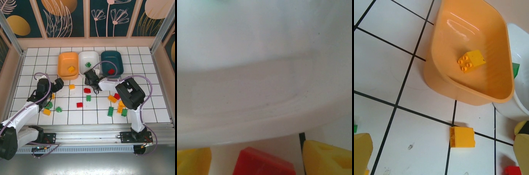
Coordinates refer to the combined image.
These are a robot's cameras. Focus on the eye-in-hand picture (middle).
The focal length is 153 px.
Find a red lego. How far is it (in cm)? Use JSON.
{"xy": [262, 169], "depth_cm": 8.3}
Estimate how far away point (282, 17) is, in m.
0.124
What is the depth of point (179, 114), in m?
0.122
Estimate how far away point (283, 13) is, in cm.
12.4
